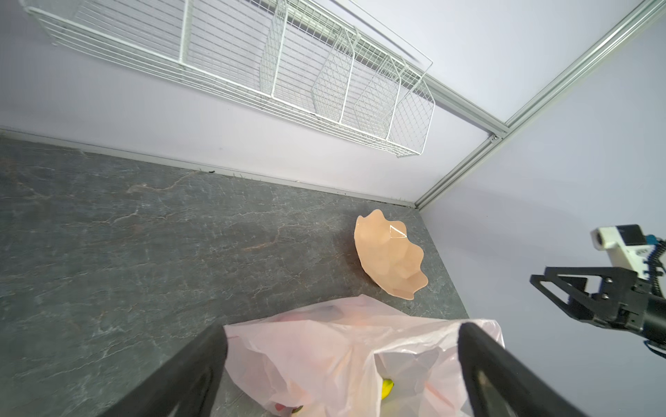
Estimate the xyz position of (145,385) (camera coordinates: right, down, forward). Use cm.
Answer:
(-5.3, 4.7, 6.5)

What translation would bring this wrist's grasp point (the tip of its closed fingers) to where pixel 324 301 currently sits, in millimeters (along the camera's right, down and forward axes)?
(-24, 155, 439)

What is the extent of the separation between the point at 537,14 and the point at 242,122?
0.695 m

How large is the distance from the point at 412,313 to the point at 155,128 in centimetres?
75.2

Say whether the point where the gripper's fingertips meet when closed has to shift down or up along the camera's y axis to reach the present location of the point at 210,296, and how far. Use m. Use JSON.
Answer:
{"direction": "down", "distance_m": 0.104}

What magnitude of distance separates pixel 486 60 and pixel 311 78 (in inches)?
17.08

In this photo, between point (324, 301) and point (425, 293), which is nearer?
point (324, 301)

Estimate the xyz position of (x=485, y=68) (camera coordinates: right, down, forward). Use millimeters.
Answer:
(376, -320, 588)

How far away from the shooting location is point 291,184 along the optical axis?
0.686m

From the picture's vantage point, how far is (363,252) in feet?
2.196

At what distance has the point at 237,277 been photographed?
468 mm

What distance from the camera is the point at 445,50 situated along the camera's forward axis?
1.710ft

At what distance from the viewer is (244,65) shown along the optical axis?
0.447 meters

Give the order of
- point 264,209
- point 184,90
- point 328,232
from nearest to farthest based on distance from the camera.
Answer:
point 184,90 < point 264,209 < point 328,232

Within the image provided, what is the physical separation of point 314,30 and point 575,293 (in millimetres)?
547

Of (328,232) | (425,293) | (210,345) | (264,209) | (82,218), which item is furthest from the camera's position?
(425,293)

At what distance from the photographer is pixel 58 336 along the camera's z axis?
0.311 m

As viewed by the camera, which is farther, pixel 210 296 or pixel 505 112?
pixel 505 112

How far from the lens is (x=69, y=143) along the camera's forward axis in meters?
0.450

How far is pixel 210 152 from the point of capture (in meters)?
0.574

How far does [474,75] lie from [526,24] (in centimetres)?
12.5

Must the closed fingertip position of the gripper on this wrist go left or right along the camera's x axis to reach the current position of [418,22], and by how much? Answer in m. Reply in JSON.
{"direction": "right", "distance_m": 0.164}

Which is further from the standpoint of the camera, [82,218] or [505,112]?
[505,112]

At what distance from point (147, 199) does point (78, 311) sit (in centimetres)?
20.2

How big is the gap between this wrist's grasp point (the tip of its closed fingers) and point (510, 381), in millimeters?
58

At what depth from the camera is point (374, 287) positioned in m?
0.628

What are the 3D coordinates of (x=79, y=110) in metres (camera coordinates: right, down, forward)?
(-0.482, -0.166, 0.439)
